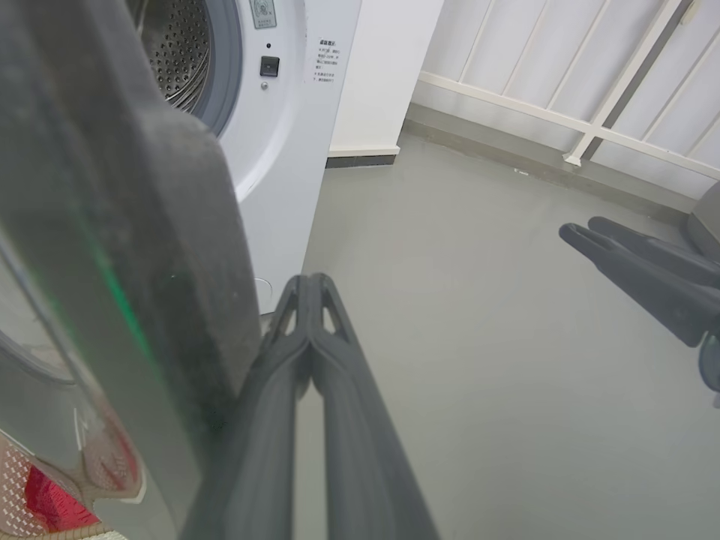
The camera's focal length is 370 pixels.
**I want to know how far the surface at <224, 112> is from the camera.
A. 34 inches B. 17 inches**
B

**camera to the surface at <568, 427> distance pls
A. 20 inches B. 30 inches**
B

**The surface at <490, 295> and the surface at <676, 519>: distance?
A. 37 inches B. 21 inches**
B

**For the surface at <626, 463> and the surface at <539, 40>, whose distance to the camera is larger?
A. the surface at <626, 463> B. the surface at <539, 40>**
B

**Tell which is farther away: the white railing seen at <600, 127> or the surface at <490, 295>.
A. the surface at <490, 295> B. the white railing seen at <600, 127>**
B

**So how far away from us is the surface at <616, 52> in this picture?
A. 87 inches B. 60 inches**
B

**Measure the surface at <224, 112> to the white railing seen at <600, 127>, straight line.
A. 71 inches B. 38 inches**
A

